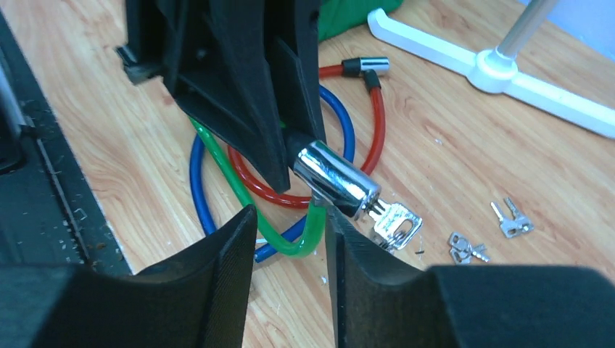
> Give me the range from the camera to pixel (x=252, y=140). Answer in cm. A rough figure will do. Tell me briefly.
Looks like 16 centimeters.
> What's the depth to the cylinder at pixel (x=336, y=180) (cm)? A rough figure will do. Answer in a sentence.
That's 14 centimeters.
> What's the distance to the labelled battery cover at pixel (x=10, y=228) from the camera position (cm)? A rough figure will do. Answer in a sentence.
I can't tell, because I don't see any labelled battery cover.
